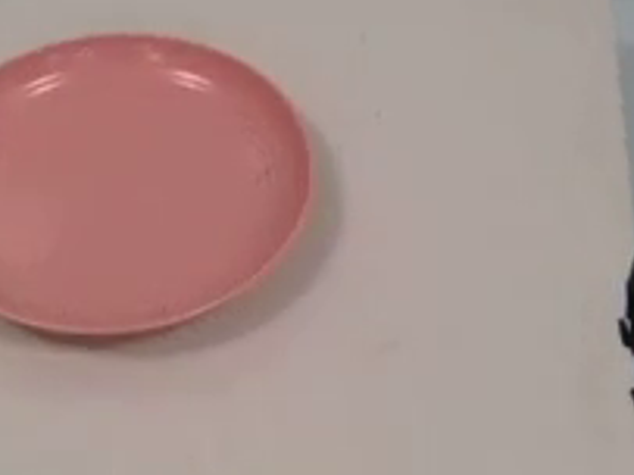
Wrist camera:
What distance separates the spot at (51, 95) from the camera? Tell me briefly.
46.0 centimeters.
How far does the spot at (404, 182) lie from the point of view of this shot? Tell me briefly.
44.6 centimeters or so.
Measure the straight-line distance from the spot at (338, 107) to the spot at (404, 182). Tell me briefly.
The distance is about 5.3 centimeters.
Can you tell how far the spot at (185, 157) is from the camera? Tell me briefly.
44.8 centimeters.
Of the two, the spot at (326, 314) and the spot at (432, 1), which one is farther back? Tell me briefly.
The spot at (432, 1) sits farther back.
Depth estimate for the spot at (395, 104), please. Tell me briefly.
Somewhere near 47.7 centimeters.
